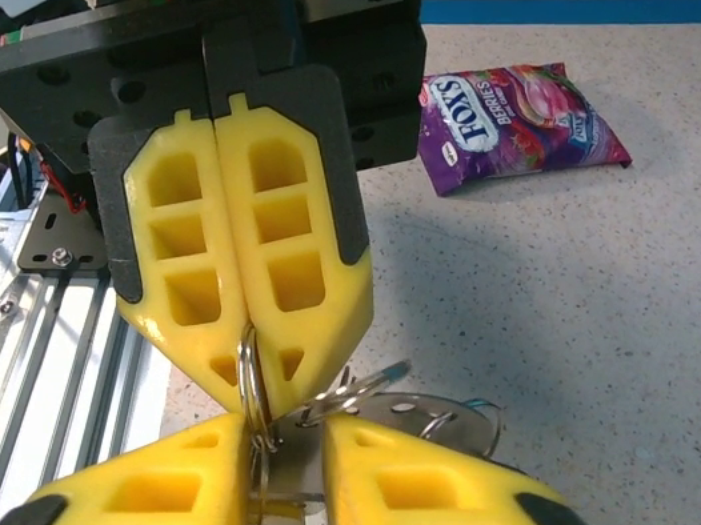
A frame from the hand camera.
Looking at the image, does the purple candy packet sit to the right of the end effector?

yes

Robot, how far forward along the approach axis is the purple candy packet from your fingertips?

36.4 cm

